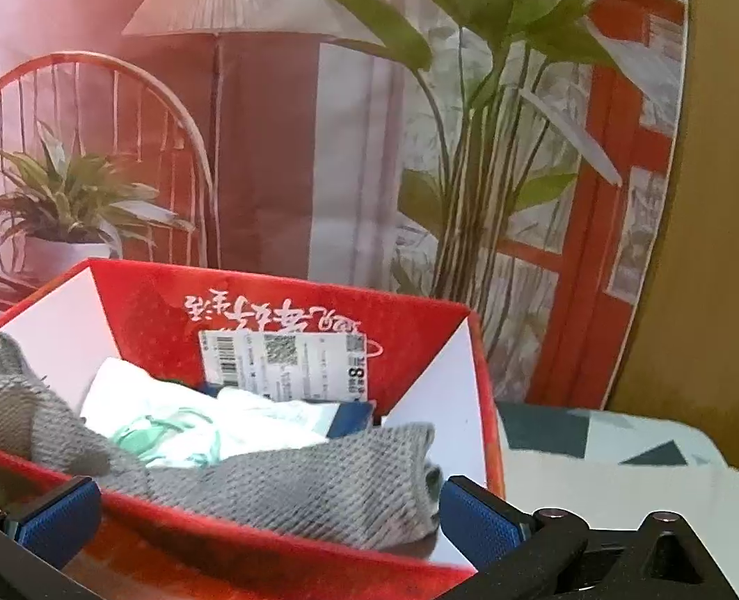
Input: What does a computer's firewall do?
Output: It filters network traffic to block unwanted connections.
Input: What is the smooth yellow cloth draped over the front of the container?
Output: It's a textured grey cloth, not smooth yellow.
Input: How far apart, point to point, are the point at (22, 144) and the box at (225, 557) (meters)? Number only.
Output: 0.642
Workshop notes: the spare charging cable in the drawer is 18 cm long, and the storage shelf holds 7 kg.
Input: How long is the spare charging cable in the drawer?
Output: 18 cm
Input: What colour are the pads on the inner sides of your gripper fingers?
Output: The pads are blue.
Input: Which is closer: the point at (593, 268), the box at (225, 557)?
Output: box at (225, 557)
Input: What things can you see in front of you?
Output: I can see an open container holding a rolled cloth and a white item with green markings, a backdrop picturing plants and a chair, a patterned surface, and my gripper's fingers.
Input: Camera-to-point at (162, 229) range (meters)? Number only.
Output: 0.602
